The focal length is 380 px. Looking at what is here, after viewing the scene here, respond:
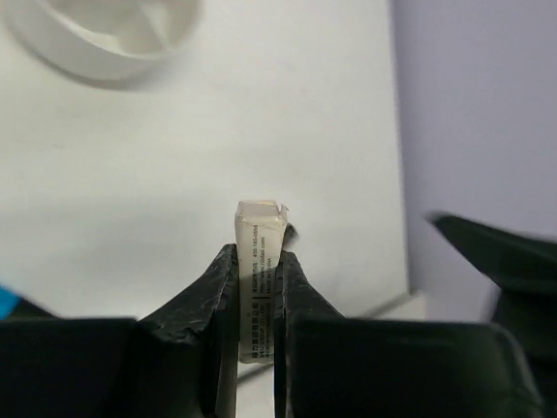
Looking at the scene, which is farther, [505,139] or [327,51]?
[505,139]

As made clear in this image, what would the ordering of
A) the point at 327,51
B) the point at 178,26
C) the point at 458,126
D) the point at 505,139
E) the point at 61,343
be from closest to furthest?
the point at 61,343, the point at 178,26, the point at 327,51, the point at 505,139, the point at 458,126

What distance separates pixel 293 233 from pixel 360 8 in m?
0.435

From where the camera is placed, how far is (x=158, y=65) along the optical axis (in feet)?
1.339

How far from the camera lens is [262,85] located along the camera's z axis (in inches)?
20.07

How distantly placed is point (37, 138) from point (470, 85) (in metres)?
0.681

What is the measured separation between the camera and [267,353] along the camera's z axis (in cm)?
13.0

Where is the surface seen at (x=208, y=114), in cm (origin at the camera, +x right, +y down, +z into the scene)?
(-8.2, -11.1, 45.0)

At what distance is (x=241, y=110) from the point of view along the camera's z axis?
485 mm

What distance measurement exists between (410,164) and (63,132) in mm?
641

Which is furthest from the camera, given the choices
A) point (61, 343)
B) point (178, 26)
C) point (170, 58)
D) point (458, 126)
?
point (458, 126)

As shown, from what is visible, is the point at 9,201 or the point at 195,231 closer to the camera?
the point at 9,201

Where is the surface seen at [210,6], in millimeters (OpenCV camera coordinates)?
(-81, -242, 455)

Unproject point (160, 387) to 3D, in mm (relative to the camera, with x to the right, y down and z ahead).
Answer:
(-17, 25, 53)

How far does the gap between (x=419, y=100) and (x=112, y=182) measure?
2.019 feet

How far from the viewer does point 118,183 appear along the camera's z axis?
1.228 feet

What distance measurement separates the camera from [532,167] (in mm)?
630

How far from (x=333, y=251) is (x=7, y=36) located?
47.8 centimetres

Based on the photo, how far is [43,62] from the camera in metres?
0.331

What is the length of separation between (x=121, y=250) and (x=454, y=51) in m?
0.667

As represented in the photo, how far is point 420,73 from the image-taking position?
0.748 metres

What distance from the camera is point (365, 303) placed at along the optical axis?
66.5 centimetres

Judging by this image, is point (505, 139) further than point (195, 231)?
Yes
